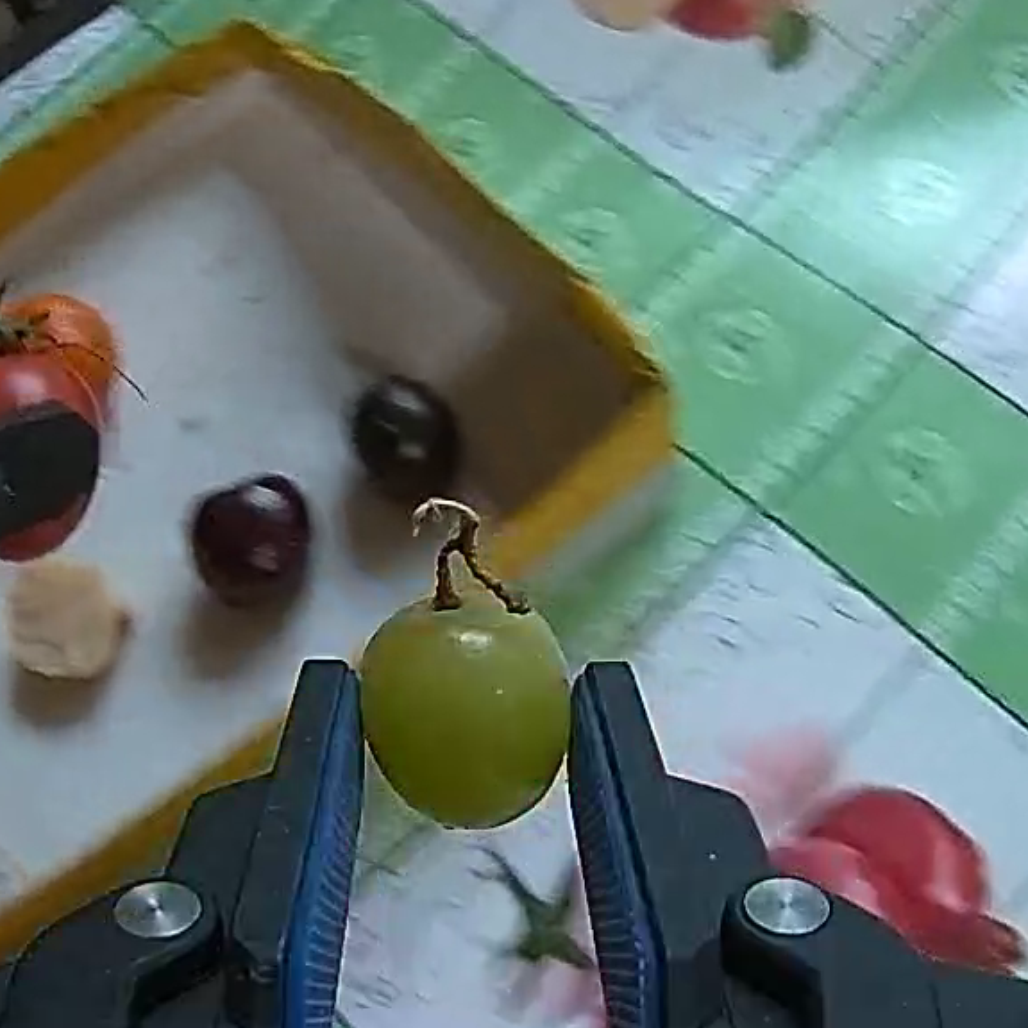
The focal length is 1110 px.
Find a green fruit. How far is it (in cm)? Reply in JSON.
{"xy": [469, 701], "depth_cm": 11.2}
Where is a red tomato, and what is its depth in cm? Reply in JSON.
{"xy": [33, 379], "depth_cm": 17.4}
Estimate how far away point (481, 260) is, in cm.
27.6
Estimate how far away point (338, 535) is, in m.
0.249
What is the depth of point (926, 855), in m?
0.185
